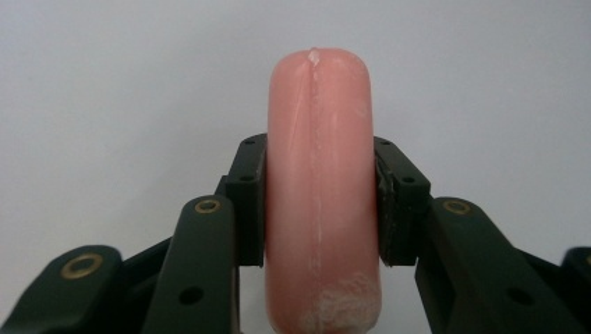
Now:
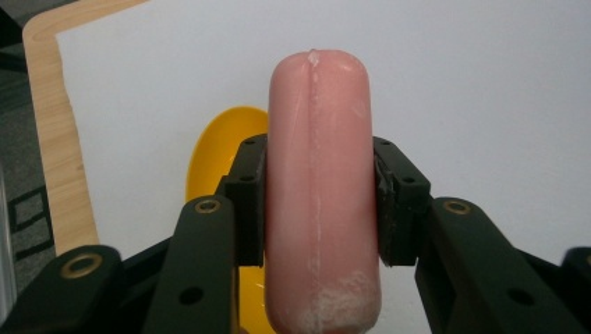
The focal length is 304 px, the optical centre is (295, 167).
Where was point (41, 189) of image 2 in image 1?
out of view
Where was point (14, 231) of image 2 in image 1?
out of view
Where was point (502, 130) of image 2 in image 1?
[193, 136]
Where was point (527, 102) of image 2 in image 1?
[225, 85]
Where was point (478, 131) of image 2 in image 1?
[161, 148]
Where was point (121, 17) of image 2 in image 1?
out of view
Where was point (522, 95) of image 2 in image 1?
[217, 76]
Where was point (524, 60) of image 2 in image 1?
[220, 23]
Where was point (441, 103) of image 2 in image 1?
[107, 122]
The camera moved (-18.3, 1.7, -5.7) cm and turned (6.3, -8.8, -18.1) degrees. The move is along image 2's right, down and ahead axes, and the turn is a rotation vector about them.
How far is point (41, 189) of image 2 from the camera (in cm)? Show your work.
In image 1: out of view, so can't triangulate
Estimated depth ≈ 83.6 cm
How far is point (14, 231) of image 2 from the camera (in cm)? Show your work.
In image 1: out of view, so can't triangulate
Estimated depth ≈ 79.9 cm
